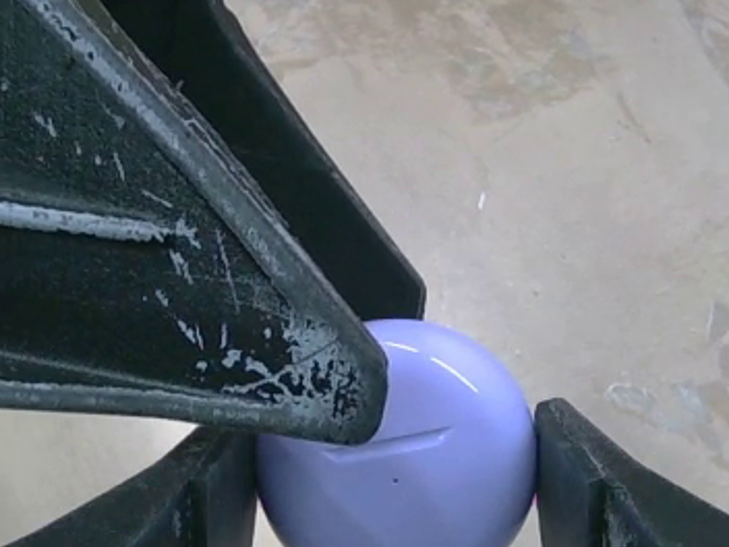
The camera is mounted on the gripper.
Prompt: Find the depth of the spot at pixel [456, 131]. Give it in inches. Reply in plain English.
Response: In camera coordinates, the spot at pixel [456, 131] has a depth of 15.8 in.

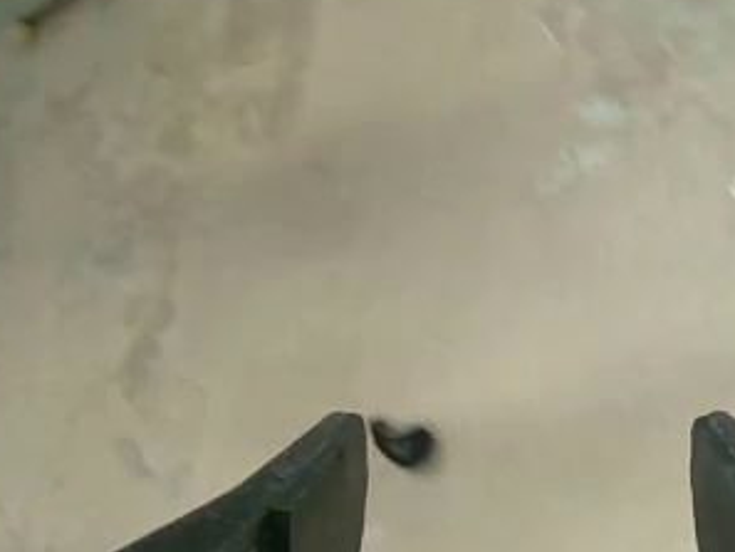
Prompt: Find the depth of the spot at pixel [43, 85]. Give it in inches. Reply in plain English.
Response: In camera coordinates, the spot at pixel [43, 85] has a depth of 25.4 in.

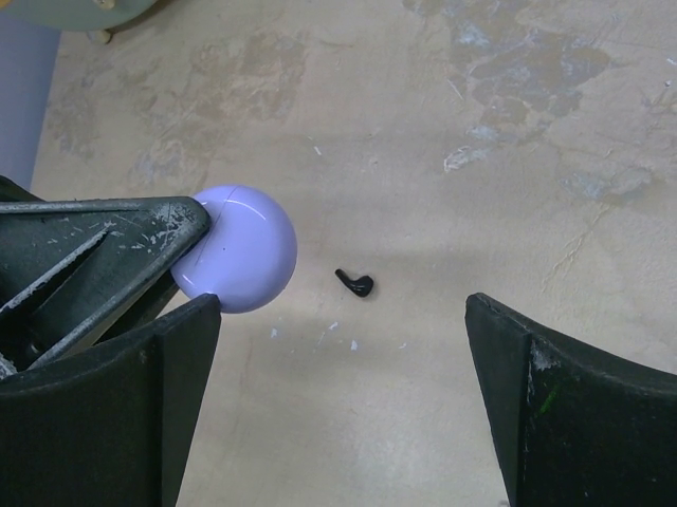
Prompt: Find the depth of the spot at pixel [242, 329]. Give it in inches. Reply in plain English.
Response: In camera coordinates, the spot at pixel [242, 329] has a depth of 13.8 in.

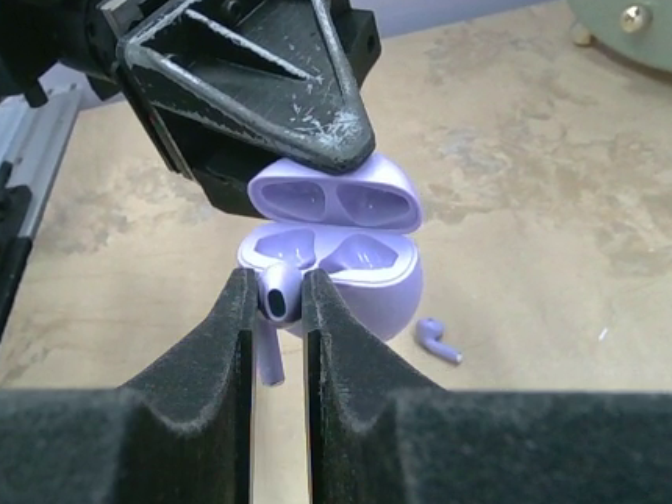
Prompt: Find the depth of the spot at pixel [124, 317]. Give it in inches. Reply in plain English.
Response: In camera coordinates, the spot at pixel [124, 317] has a depth of 16.4 in.

